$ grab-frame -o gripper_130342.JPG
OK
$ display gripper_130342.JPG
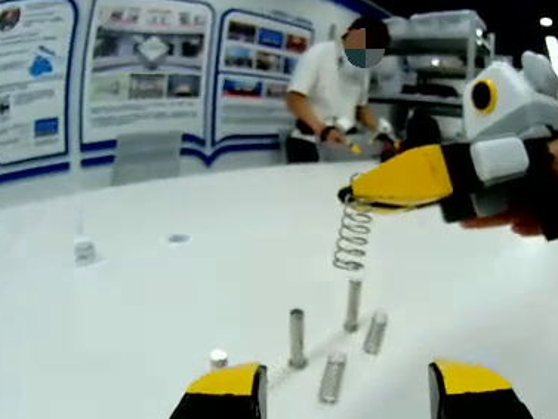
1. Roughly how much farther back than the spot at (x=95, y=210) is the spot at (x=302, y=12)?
1.8 m
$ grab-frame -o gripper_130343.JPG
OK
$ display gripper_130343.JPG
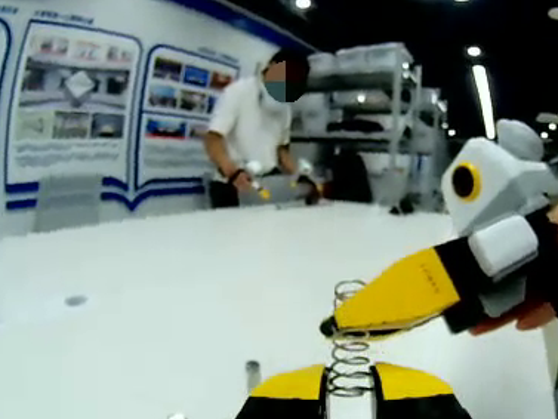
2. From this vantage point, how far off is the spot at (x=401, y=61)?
2.2 m
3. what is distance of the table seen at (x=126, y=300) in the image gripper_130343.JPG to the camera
0.4 m
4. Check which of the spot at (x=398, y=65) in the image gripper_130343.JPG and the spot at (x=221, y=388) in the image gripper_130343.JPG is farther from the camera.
The spot at (x=398, y=65) in the image gripper_130343.JPG
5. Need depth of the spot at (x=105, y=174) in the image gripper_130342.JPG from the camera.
1.9 m
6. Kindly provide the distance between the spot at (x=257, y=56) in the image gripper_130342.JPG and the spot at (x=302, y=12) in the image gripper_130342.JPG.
0.7 m
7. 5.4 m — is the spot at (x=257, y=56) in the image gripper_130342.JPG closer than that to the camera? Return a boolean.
True
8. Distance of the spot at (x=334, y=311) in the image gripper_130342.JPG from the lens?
0.3 m
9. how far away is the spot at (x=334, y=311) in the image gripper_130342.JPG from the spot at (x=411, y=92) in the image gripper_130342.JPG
2.4 m
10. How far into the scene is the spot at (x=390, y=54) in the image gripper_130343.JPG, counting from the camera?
2.2 m
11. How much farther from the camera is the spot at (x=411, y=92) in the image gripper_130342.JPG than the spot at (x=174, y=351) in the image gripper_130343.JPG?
1.9 m
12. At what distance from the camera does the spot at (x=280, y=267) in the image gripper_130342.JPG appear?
0.4 m
